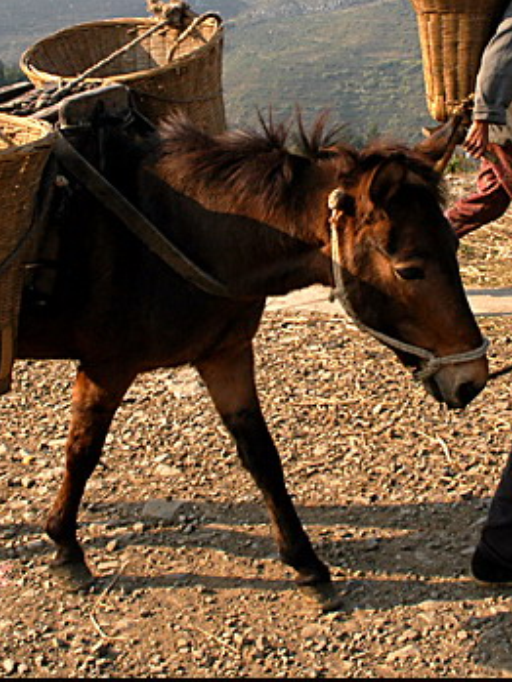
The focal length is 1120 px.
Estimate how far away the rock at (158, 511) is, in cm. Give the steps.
Opposite edges: (141, 509), (181, 512)
True size ≈ 17.2 cm
Size in the image = sqrt((181 - 141)^2 + (512 - 509)^2) = 40 px
Distance = focal length * true size / size in the image = 1120 * 17.2 / 40 = 481.6 cm
